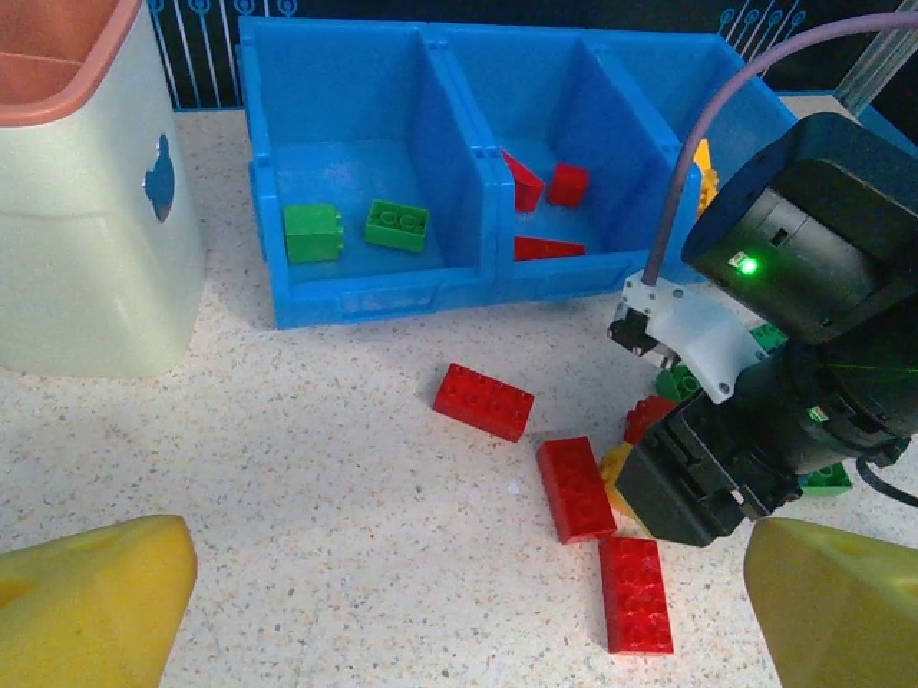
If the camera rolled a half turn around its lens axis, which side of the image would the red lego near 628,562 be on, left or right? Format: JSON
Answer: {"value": "left"}
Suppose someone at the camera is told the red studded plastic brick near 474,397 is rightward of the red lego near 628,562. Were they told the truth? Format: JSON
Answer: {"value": "no"}
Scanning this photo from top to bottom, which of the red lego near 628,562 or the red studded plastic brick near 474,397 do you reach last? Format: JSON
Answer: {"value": "the red lego"}
